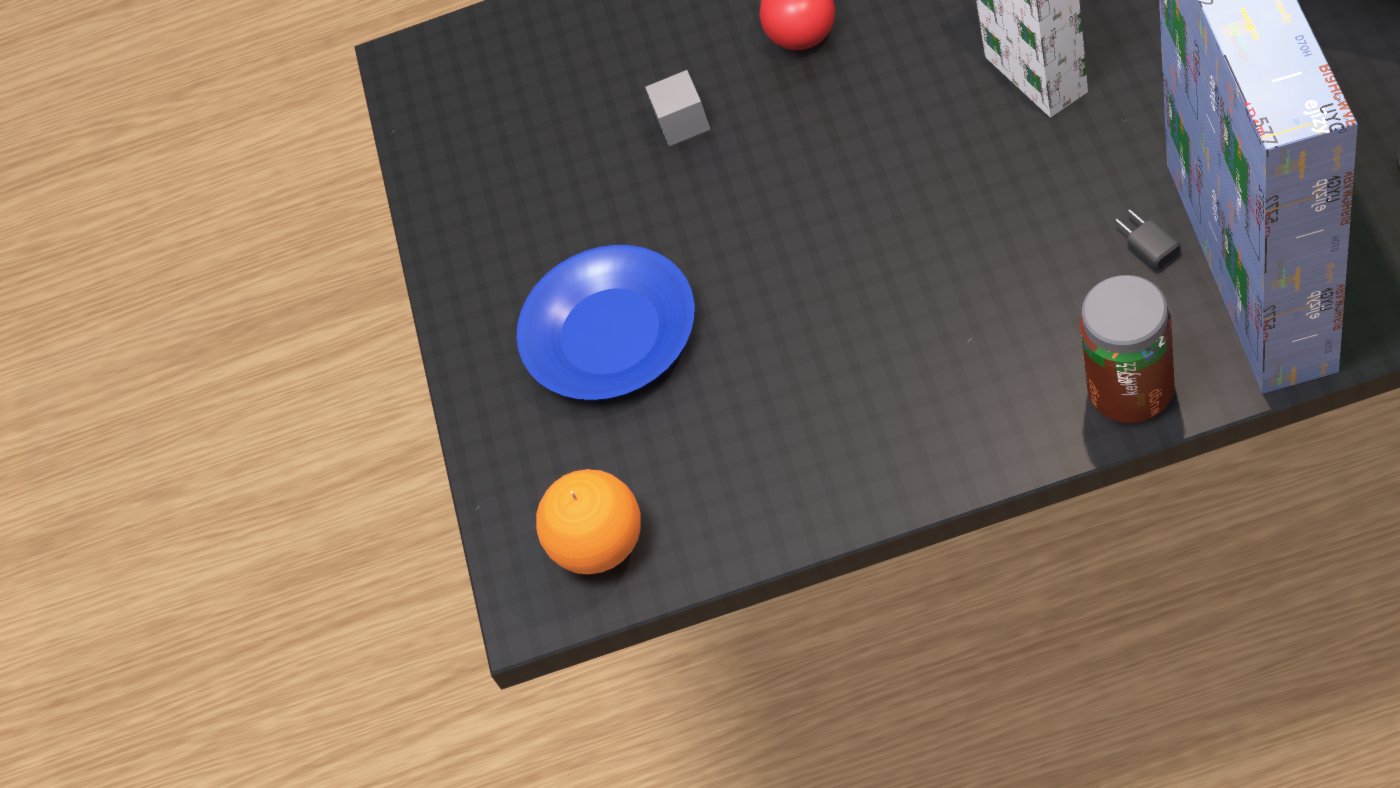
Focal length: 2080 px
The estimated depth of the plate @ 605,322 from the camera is 1.66m.
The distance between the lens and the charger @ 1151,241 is 1.57m.
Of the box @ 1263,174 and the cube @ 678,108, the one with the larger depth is the cube.
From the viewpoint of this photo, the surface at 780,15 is 1.73m away.
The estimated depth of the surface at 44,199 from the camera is 3.04m.
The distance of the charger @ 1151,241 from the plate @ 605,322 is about 0.43m.
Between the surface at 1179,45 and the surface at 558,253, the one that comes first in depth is the surface at 1179,45.
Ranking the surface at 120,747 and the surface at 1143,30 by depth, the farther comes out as the surface at 120,747.
